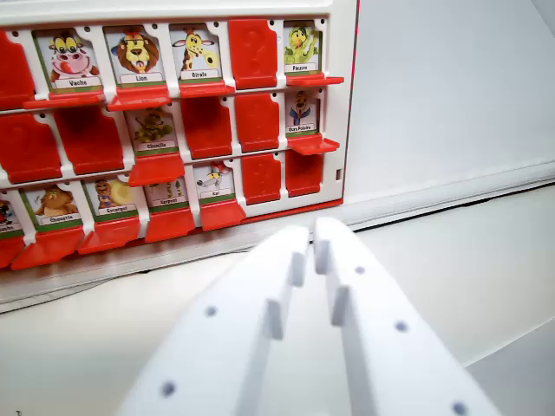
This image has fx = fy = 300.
[request] Which one is farther, camera-wise: the spot at (401, 316) or the polar bear card @ (302, 115)?
[reply] The polar bear card @ (302, 115)
[request] Which one is farther, camera-wise: the spot at (522, 282) or the spot at (161, 335)?
[reply] The spot at (522, 282)
[request] Which one is farther, camera-wise: the spot at (43, 300) or the spot at (430, 133)?
[reply] The spot at (430, 133)
[request] For this image, determine the depth of the spot at (127, 15).
[reply] 15.0 cm
[request] Work out how far the spot at (192, 48) is from the camera's viewpoint.
[reply] 16.8 cm
